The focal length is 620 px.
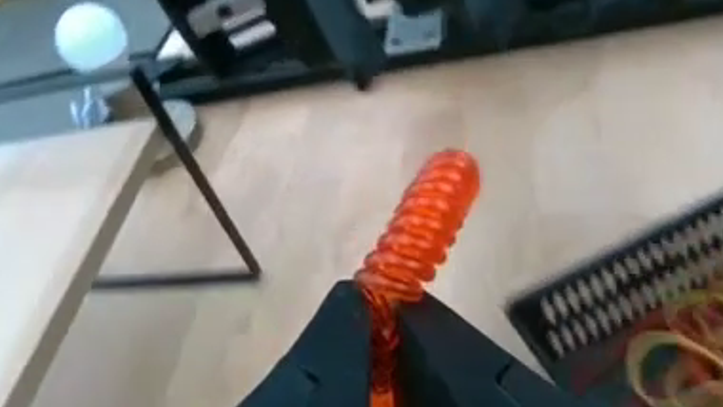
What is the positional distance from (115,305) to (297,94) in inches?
10.25

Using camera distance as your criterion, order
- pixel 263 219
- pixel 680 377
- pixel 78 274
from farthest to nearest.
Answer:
pixel 263 219 → pixel 680 377 → pixel 78 274

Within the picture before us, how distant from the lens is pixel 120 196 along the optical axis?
0.989 ft

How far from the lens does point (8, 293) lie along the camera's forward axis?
26.8cm

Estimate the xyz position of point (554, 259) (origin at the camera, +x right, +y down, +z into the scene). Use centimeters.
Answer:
(11.6, 3.4, 38.3)

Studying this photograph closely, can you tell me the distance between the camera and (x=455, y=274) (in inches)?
15.58

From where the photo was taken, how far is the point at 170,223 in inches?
20.11

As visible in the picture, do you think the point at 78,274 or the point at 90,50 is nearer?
the point at 78,274

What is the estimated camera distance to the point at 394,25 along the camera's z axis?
1.919 ft

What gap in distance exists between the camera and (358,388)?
0.225ft

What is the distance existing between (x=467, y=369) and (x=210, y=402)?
33.7 centimetres

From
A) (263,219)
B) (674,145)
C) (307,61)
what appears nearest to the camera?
(307,61)

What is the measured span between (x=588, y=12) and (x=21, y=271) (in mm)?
468

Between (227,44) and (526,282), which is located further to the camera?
(526,282)

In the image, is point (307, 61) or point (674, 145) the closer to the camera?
point (307, 61)

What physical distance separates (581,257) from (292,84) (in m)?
0.335

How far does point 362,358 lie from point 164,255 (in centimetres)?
43.6

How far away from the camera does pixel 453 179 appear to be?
109mm

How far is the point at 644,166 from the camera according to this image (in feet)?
1.366

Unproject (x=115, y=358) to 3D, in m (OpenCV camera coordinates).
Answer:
(-0.174, 0.109, 0.422)

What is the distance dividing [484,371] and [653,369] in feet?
0.937

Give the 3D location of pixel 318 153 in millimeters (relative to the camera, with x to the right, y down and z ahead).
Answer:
(-37, -43, 522)

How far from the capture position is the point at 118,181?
307 millimetres
